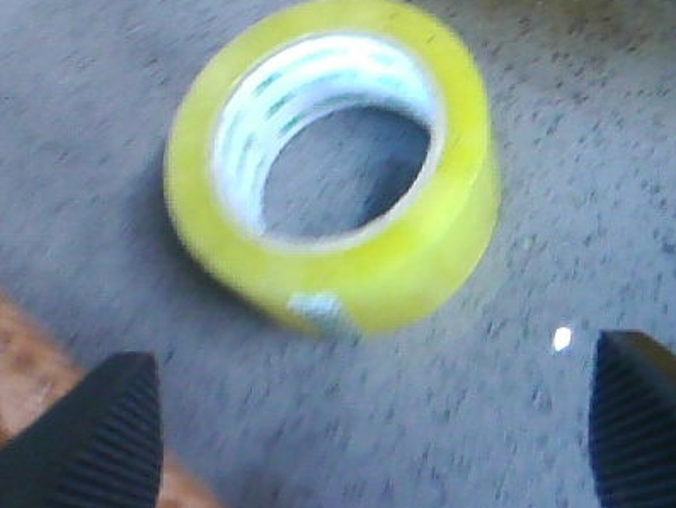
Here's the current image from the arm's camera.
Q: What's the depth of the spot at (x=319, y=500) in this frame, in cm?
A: 28.6 cm
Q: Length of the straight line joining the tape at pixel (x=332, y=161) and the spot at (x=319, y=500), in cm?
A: 12.6 cm
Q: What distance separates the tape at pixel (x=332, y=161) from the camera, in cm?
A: 33.1 cm
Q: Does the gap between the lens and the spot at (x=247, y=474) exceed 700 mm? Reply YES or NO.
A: NO
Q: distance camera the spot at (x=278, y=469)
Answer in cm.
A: 29.3 cm
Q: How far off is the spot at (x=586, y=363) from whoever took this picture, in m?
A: 0.275 m
